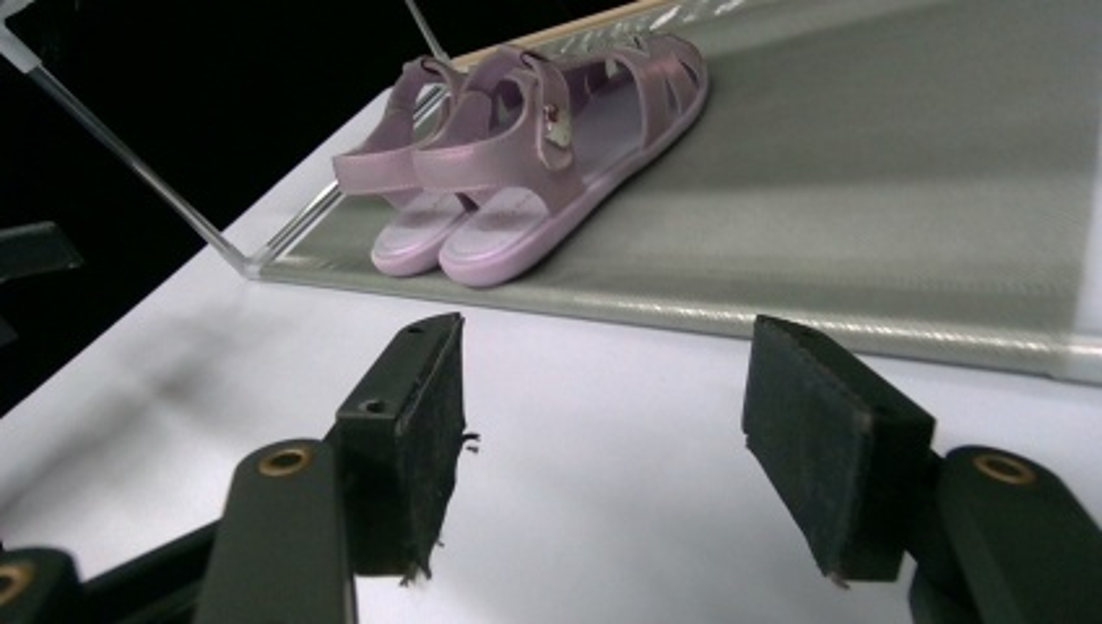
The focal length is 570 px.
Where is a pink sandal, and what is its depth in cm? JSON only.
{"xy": [609, 100], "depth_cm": 30.2}
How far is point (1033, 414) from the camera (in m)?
0.122
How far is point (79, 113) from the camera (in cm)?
32.9
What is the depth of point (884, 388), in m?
0.073
